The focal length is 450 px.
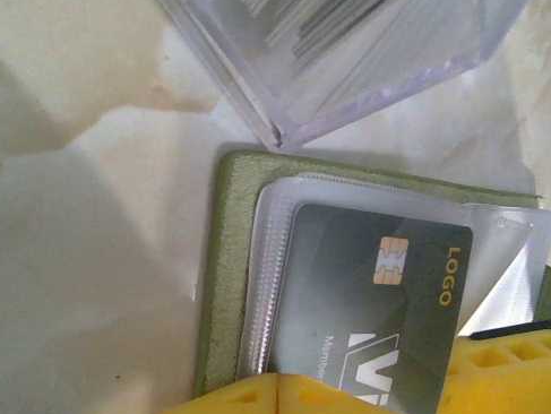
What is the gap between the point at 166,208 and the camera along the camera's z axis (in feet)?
0.253

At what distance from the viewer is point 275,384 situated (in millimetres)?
81

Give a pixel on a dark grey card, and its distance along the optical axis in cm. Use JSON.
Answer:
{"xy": [371, 298], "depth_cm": 9.8}

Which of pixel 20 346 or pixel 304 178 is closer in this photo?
pixel 20 346

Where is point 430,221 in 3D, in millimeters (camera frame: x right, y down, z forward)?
(36, 3, 105)

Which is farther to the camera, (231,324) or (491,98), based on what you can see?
(491,98)

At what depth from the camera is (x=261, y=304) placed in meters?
0.086

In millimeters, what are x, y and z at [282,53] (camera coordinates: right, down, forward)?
(1, -24, 70)

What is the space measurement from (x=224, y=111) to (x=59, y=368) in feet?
0.168

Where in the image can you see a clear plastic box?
[371,60]

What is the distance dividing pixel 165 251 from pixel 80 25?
0.037 meters

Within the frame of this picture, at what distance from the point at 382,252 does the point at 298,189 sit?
2.5 cm

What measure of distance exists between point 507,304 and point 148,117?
15.2 centimetres

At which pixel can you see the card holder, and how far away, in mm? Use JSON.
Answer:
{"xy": [215, 298], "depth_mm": 83}

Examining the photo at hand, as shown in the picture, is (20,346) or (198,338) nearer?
(20,346)

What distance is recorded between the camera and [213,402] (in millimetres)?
74

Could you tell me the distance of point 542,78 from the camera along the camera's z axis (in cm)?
16.8

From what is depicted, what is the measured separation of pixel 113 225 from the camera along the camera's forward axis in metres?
0.071

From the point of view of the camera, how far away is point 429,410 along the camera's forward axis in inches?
4.45

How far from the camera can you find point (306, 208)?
0.289ft
